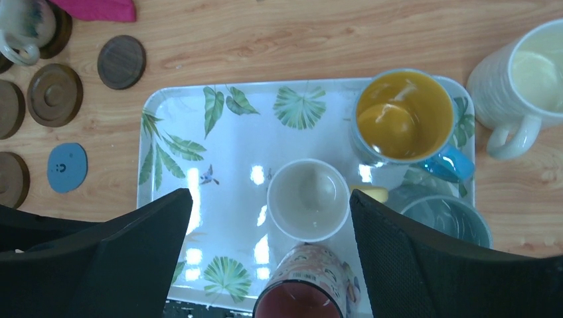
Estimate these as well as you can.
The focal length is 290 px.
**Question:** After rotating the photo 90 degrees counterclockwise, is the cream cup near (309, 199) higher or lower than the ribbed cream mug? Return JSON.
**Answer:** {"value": "lower"}

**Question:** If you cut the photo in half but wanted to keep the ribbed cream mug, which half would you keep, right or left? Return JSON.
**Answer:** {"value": "right"}

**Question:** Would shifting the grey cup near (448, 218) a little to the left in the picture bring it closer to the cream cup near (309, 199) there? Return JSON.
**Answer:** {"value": "yes"}

